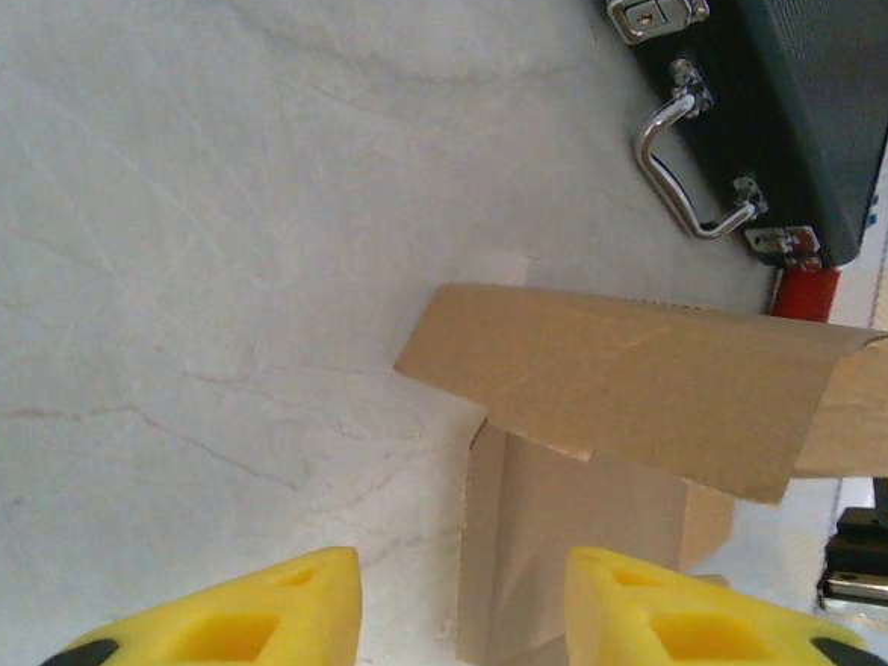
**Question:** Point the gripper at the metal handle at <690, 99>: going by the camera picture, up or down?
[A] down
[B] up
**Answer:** [B]

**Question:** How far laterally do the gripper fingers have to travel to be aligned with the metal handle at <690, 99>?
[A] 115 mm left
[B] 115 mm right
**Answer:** [B]

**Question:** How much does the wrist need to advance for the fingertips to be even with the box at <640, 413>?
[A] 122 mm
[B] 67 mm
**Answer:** [B]

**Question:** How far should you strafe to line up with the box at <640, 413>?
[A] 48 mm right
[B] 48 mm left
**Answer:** [A]

